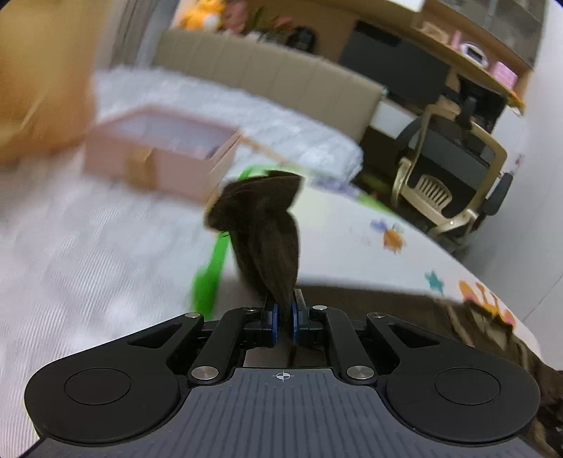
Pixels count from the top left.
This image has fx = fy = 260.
Which of the two, the dark brown sleeve located at (x=267, y=226) or the point at (x=403, y=329), is further from the camera?
The dark brown sleeve located at (x=267, y=226).
Which of the two, the point at (x=345, y=344) or the point at (x=495, y=265), is further from the camera?
The point at (x=495, y=265).
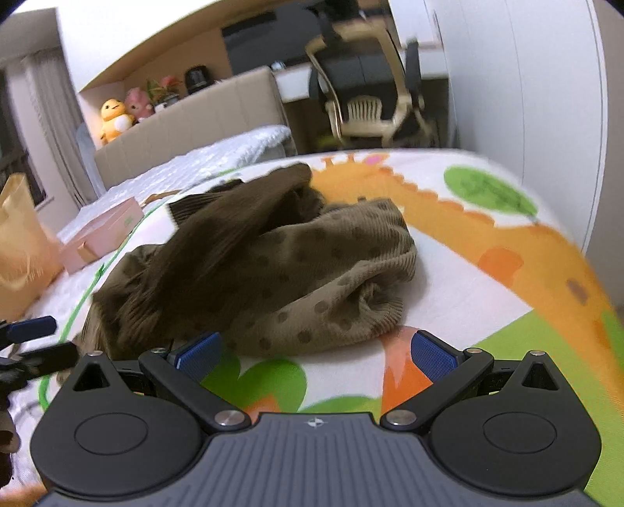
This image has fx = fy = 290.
Which of the two, the point at (x=259, y=90) or the garment located at (x=272, y=269), is further from the camera?
The point at (x=259, y=90).
Which of the two, the point at (x=197, y=67) or the cartoon play mat located at (x=488, y=241), is further from the camera?
The point at (x=197, y=67).
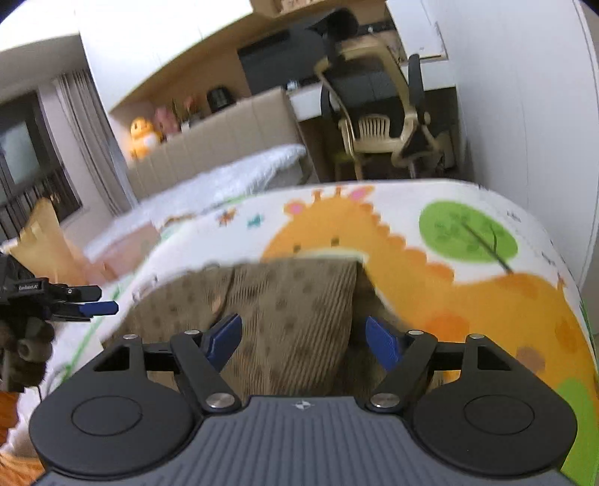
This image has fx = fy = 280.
Which of the two, the point at (x=318, y=163) or the beige chair located at (x=374, y=127), is further from the camera?
The point at (x=318, y=163).
Which of the two, the point at (x=180, y=115) or the point at (x=469, y=303), is further from the camera?
The point at (x=180, y=115).
